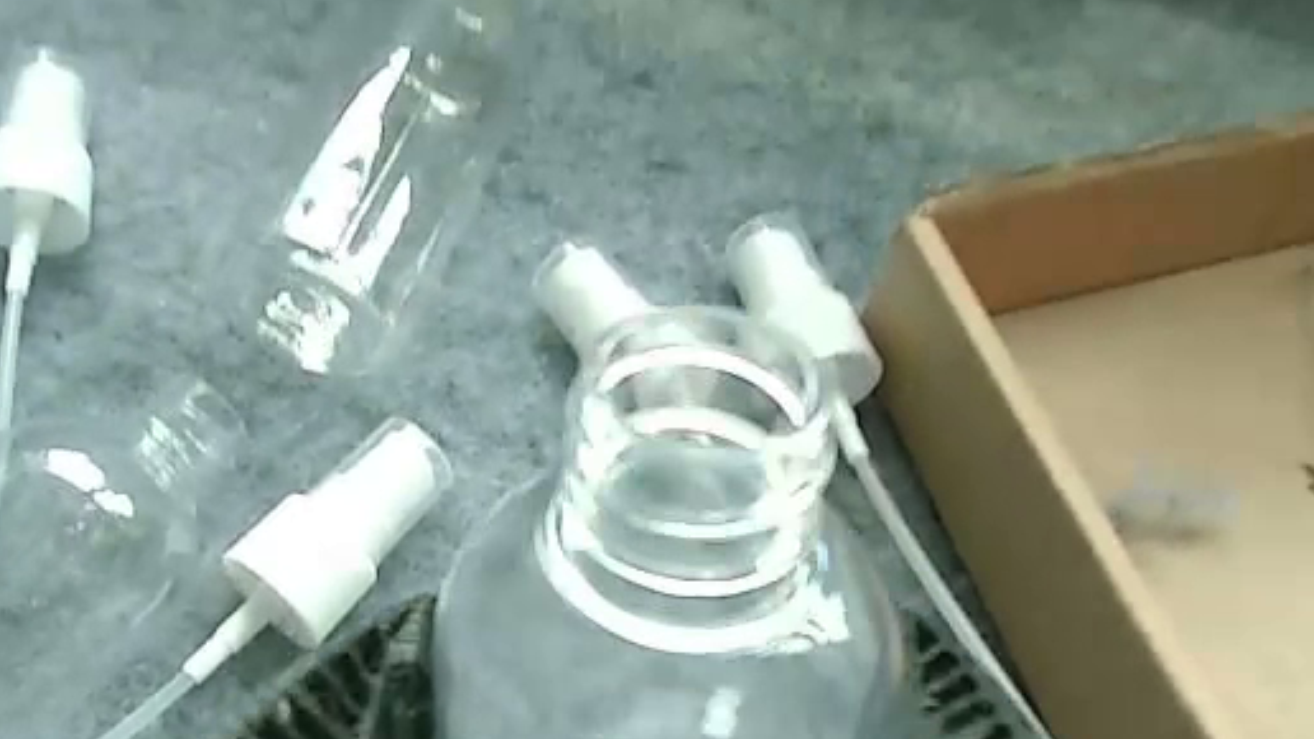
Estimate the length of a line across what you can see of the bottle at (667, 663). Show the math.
Actual size ≈ 4.6 cm
Opposite edges: (434, 663), (905, 663)
Size in the image = 905 - 434 = 471 px
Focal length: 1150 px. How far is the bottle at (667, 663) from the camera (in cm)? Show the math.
Distance = focal length × actual size / size in the image = 1150 × 4.6 / 471 = 11.2 cm
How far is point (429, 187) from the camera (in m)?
0.263
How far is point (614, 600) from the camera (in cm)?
10.4
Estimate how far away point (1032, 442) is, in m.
0.188
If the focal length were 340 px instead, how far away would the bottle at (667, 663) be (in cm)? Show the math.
Distance = focal length × actual size / size in the image = 340 × 4.6 / 471 = 3.3 cm
